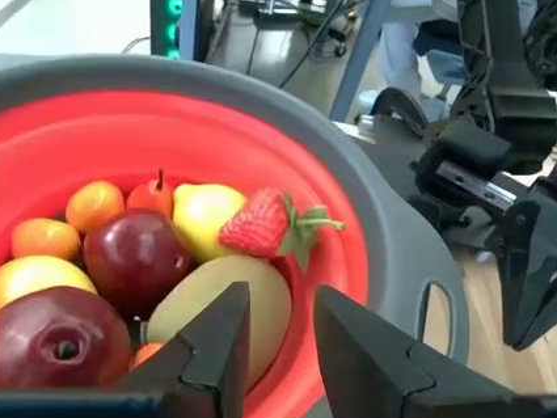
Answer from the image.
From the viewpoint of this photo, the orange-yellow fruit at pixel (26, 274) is 16.3cm away.
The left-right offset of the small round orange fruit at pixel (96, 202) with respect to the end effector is 8.2cm left.
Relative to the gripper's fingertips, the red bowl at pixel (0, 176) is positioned 11.7cm left, 1.8cm up and 8.3cm forward.
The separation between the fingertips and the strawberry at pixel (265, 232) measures 7.4cm.
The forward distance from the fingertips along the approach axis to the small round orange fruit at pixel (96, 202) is 9.9cm.
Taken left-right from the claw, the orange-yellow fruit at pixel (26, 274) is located 9.5cm left.
